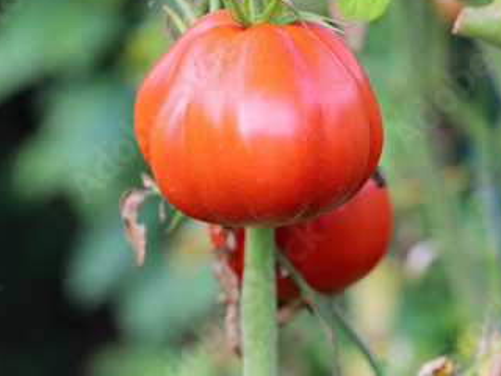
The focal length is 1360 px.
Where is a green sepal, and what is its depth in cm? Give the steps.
Pixel: (310, 19)
Edge pixels: (279, 16), (349, 24)
Size in the image = √((349 - 279)² + (24 - 16)²) = 70 px
Real size ≈ 2.4 cm
Distance from the camera = focal length × real size / size in the image = 1360 × 2.4 / 70 = 46.6 cm
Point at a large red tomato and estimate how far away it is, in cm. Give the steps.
Pixel: (257, 121)
Edge pixels: (135, 115), (382, 130)
Size in the image = √((382 - 135)² + (130 - 115)²) = 247 px
Real size ≈ 8.0 cm
Distance from the camera = focal length × real size / size in the image = 1360 × 8.0 / 247 = 44.0 cm
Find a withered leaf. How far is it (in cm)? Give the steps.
Pixel: (133, 224)
Edge pixels: (129, 190), (140, 268)
Size in the image = √((140 - 129)² + (268 - 190)²) = 79 px
Real size ≈ 3.0 cm
Distance from the camera = focal length × real size / size in the image = 1360 × 3.0 / 79 = 51.6 cm
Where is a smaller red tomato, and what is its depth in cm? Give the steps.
Pixel: (326, 243)
Edge pixels: (232, 268), (390, 226)
Size in the image = √((390 - 232)² + (268 - 226)²) = 163 px
Real size ≈ 6.3 cm
Distance from the camera = focal length × real size / size in the image = 1360 × 6.3 / 163 = 52.6 cm
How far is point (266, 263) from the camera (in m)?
0.488
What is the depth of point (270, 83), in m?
0.434
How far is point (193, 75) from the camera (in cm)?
44.3
